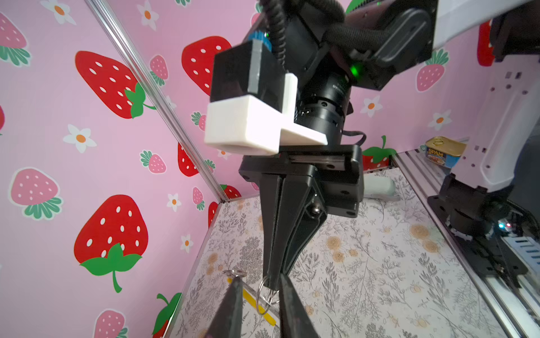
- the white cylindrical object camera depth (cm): 56.9
